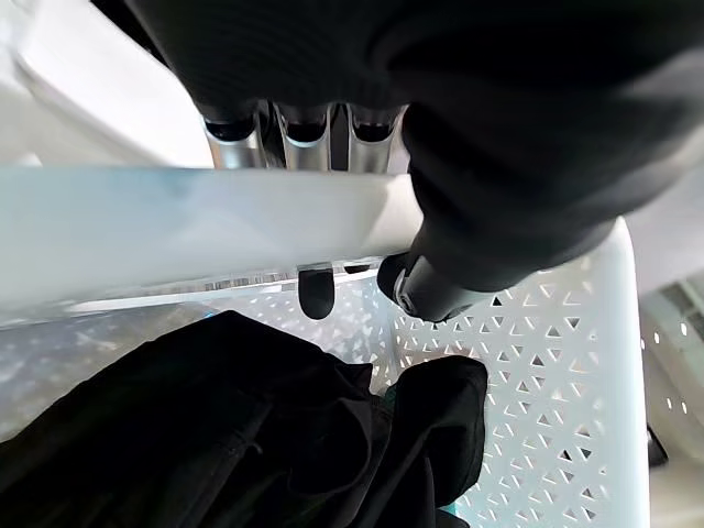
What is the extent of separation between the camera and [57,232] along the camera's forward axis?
0.07m

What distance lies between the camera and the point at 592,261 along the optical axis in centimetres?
17.1

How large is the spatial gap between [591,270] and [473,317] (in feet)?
0.25

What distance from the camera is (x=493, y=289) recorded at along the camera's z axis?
3.72 inches

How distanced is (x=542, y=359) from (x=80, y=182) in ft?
0.72

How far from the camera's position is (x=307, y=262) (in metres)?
0.10

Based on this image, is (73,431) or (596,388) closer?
(73,431)

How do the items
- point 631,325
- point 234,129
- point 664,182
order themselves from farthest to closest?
1. point 631,325
2. point 234,129
3. point 664,182

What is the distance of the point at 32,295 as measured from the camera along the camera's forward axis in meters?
0.07

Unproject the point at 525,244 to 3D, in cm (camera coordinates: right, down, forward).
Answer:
(3.4, -0.8, 7.1)

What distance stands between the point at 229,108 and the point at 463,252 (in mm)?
65

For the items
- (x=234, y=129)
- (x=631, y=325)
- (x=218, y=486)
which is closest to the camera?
(x=234, y=129)

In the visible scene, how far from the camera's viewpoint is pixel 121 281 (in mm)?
77

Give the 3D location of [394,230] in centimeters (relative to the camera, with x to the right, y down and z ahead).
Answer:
(1.2, -1.8, 11.1)

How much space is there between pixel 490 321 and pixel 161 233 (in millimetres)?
199

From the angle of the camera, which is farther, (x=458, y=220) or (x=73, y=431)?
(x=73, y=431)

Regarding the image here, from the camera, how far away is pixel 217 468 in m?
0.14

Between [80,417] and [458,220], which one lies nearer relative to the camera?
[458,220]

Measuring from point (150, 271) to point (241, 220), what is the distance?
24 mm

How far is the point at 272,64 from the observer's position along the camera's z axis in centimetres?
6.2

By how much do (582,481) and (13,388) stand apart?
1.062 feet

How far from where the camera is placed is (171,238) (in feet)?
0.26

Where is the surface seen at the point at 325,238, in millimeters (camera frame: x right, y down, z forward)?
(-10, -14, 98)
